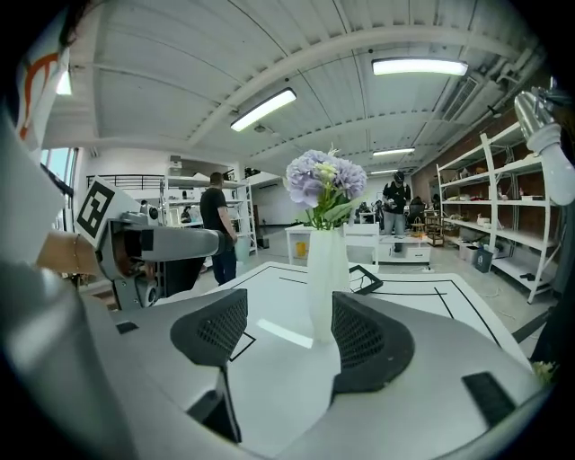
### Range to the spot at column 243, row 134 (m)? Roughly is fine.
It's 2.7 metres away.

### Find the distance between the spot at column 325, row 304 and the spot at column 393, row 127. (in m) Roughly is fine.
4.1 metres or so.

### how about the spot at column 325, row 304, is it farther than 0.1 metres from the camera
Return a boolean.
True

